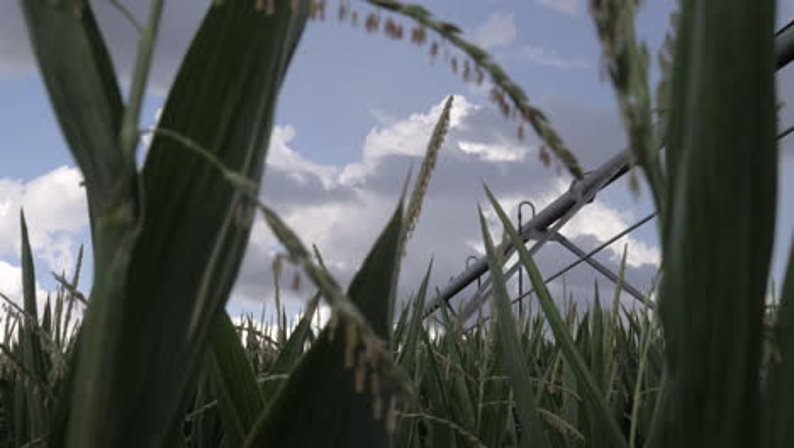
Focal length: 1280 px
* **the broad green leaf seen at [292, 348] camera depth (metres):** 2.29
